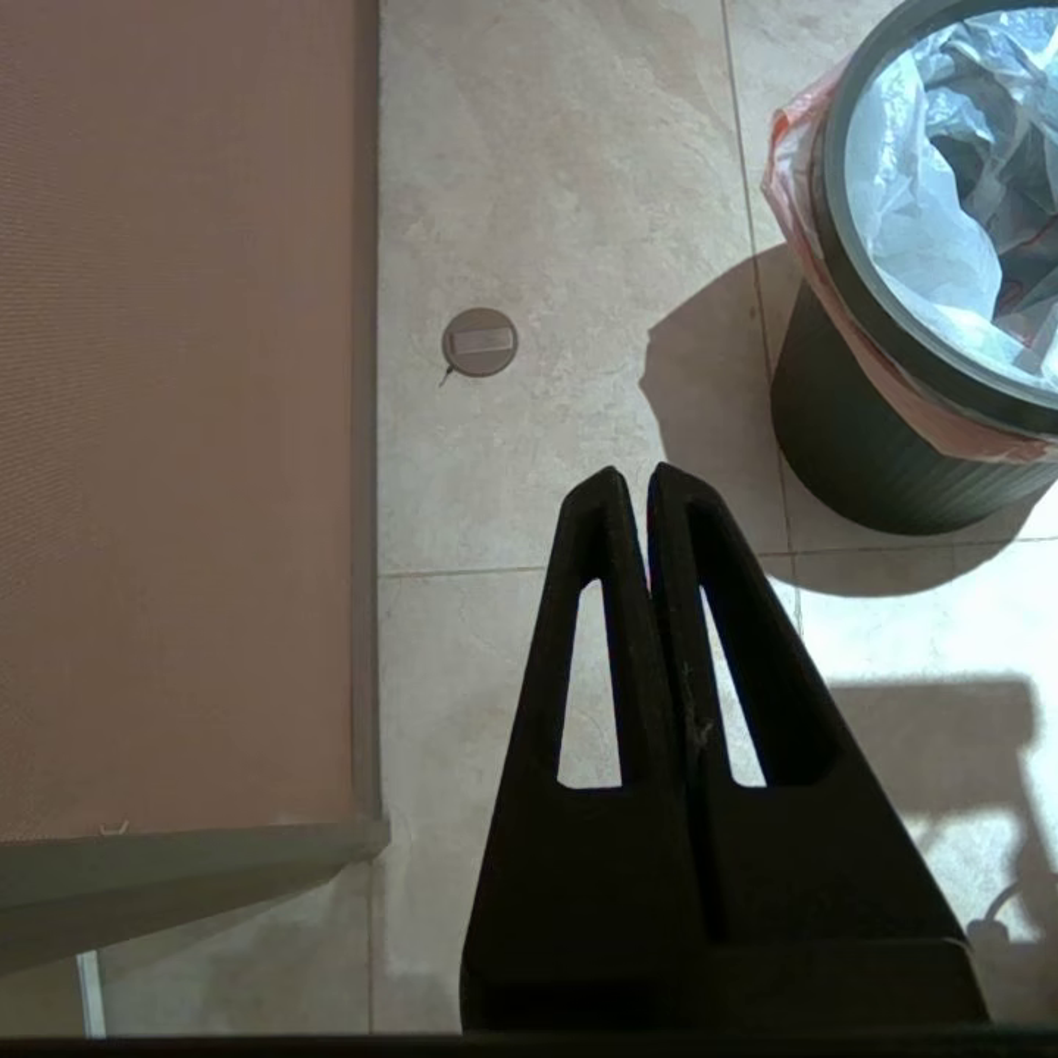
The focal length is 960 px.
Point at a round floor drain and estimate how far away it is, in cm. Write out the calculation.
Location: (476, 340)
Opposite edges: (443, 343), (516, 343)
Size in pixels = 516 - 443 = 73 px
Physical size: about 5.8 cm
Depth = focal length * physical size / size in pixels = 960 * 5.8 / 73 = 76.3 cm
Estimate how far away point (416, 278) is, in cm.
76.4
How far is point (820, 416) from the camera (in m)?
0.600
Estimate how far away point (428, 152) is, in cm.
79.7
